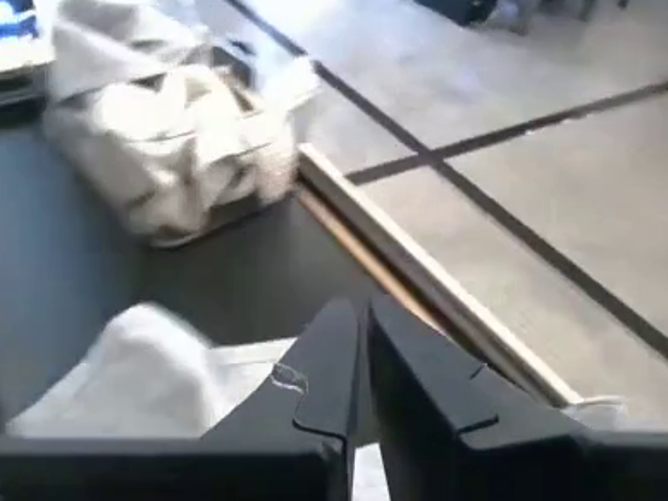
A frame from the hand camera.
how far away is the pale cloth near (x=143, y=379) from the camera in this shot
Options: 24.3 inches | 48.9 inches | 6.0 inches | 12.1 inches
12.1 inches
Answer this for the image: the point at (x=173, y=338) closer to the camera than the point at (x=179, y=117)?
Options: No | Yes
Yes
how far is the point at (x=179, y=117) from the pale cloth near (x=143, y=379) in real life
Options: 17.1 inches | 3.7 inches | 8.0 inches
8.0 inches
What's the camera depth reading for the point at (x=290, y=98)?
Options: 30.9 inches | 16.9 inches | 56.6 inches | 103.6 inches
16.9 inches
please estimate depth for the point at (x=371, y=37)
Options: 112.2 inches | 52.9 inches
112.2 inches
